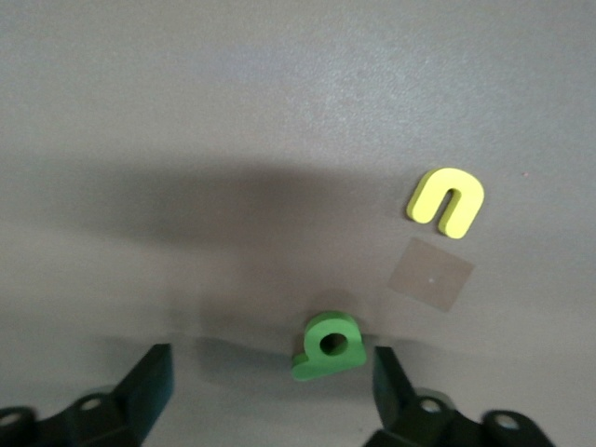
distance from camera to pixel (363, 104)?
Somewhere near 137 millimeters.
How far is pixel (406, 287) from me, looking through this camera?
Maybe 151 millimeters.
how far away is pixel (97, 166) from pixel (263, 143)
Just about 67 millimeters.
